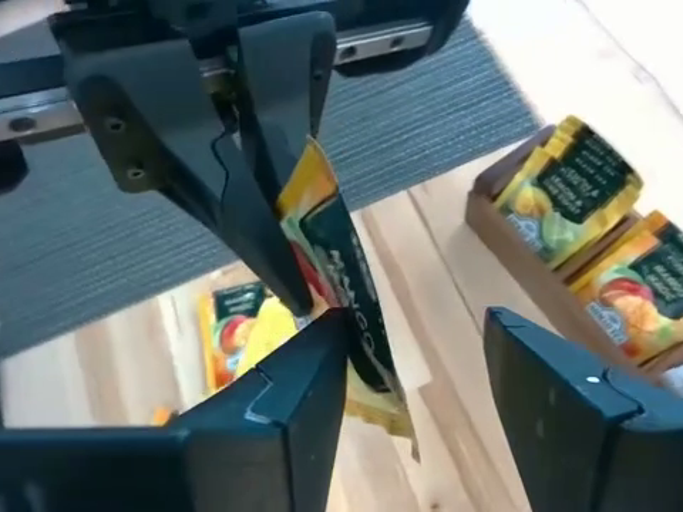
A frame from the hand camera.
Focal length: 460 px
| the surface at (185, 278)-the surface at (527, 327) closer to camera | The surface at (527, 327) |
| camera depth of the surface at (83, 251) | 419 millimetres |
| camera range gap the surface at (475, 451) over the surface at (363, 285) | 210 millimetres |
